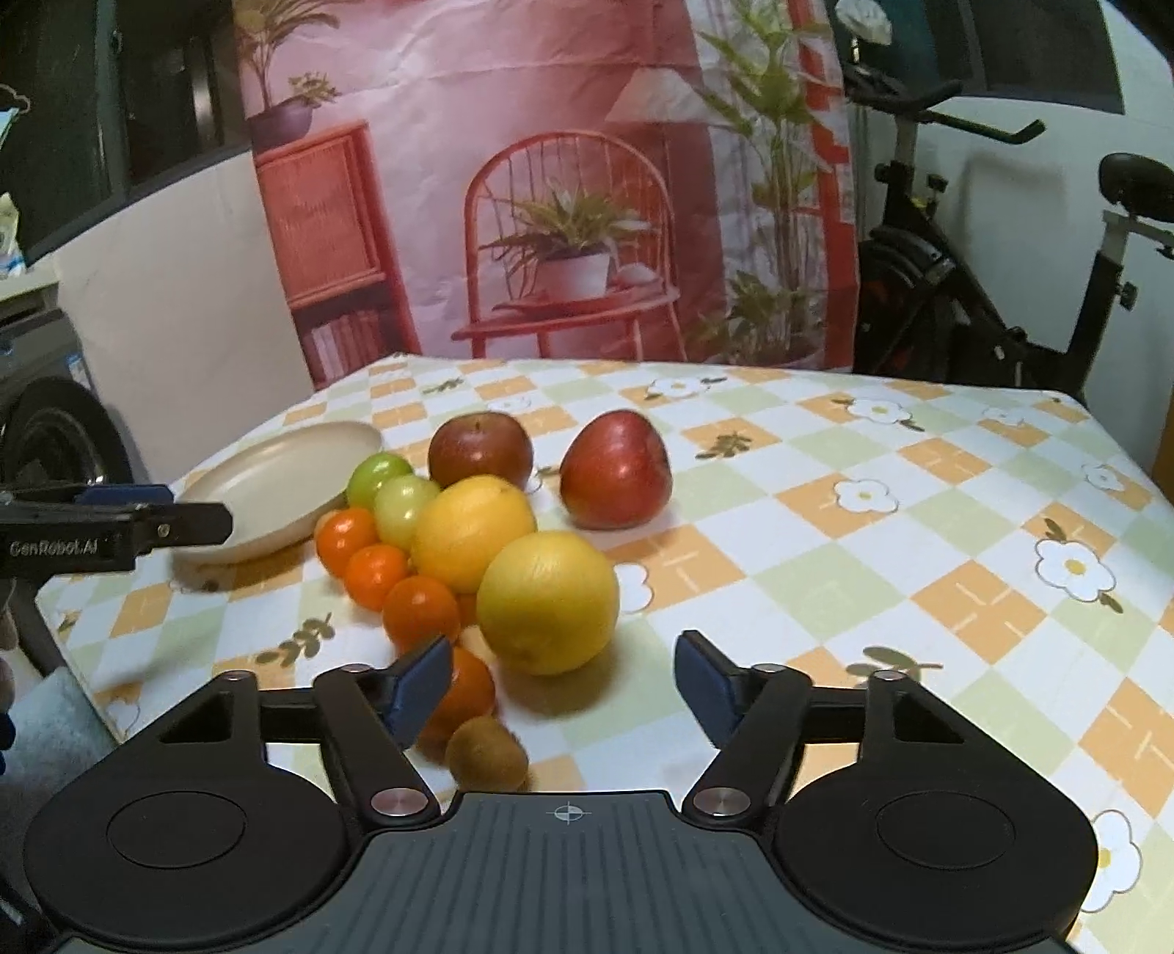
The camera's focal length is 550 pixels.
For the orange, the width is 6 cm.
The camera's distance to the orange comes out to 19 cm.
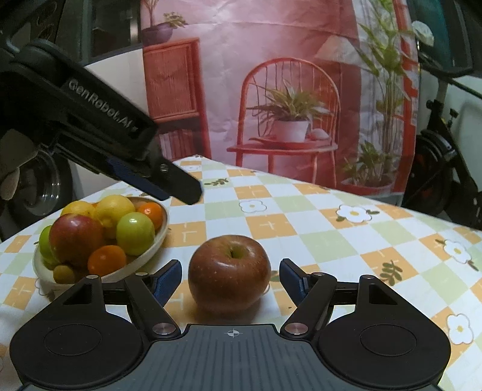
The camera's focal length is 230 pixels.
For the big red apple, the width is 5 cm.
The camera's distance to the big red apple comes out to 13 cm.
